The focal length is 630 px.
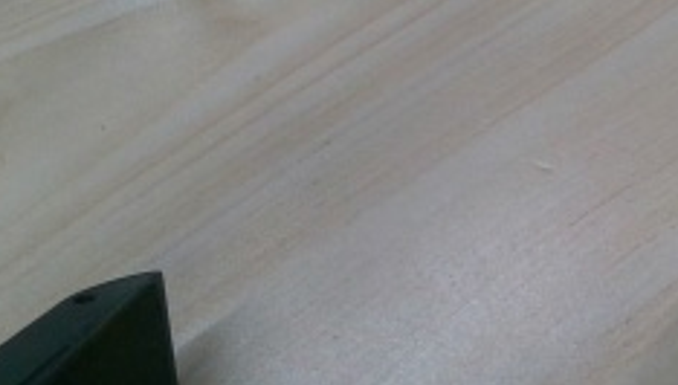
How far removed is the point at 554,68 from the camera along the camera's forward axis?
0.436 ft

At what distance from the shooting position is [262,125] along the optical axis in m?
0.130

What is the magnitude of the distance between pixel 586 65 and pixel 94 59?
10.5cm

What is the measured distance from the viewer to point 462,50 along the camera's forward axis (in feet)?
0.450

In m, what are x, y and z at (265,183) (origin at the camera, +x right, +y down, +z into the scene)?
(-0.014, -0.001, 0.122)

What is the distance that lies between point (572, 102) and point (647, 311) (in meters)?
0.046

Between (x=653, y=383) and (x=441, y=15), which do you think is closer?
(x=653, y=383)

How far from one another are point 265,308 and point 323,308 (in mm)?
10

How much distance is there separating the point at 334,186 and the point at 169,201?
3.1cm

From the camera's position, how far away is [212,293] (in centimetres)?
11.5

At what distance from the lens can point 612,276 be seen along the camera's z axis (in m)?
0.110

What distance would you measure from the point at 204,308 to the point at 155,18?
0.070m

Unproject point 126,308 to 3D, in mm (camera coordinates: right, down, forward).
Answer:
(-25, 14, 77)

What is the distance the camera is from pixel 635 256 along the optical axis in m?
0.111

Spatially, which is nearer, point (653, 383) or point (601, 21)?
point (653, 383)

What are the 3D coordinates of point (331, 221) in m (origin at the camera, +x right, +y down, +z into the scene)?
(-0.001, 0.006, 0.119)

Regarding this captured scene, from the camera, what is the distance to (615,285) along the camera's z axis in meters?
0.109

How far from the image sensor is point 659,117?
12.8 centimetres

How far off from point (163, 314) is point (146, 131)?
5.5 centimetres

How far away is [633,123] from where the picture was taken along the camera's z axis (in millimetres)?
127
